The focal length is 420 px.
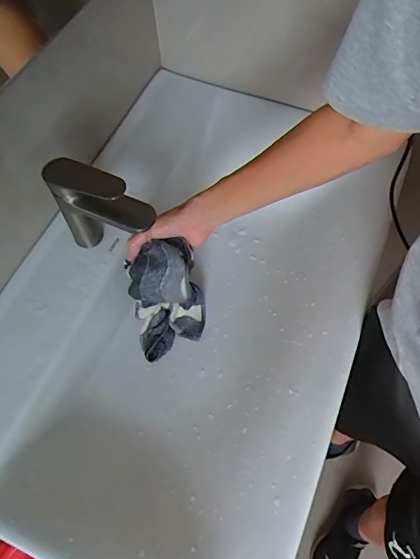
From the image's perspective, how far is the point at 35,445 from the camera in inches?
22.42

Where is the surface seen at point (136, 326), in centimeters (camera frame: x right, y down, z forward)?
(-12.7, 8.2, 72.3)

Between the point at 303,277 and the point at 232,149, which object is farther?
the point at 232,149

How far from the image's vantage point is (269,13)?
790mm

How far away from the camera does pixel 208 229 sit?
24.25 inches

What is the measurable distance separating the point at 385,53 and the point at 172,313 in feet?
1.63

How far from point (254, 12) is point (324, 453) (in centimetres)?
74.2

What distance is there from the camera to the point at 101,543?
50.1cm

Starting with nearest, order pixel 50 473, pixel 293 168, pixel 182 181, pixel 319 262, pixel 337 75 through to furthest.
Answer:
pixel 337 75 < pixel 293 168 < pixel 50 473 < pixel 319 262 < pixel 182 181

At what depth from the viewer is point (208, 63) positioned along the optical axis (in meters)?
0.96

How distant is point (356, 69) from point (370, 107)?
0.120 ft

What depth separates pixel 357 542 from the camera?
1.09 metres

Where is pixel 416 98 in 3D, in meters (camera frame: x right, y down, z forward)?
(0.170, -0.149, 0.345)

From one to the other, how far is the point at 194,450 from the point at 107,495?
0.435ft

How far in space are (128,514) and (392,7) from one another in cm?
59.4

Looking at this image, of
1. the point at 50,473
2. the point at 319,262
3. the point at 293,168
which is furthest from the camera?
the point at 319,262

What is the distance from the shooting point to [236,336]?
70.6 centimetres

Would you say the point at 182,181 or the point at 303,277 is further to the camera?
the point at 182,181

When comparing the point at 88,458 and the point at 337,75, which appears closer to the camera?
the point at 337,75

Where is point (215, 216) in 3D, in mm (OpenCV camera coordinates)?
(7, -89, 593)

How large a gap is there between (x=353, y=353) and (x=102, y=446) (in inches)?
15.09

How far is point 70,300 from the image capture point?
62.0cm

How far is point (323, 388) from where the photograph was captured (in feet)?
1.85
